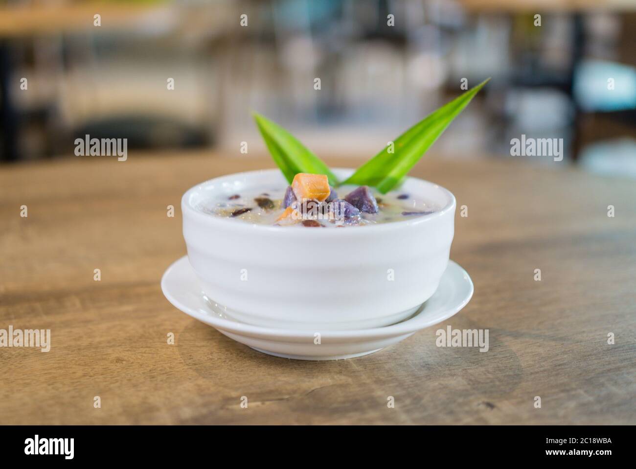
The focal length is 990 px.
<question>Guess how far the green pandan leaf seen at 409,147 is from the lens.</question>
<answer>54.4cm.</answer>
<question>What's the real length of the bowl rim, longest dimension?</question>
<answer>12.3cm.</answer>
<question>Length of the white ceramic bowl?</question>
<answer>11.6cm.</answer>
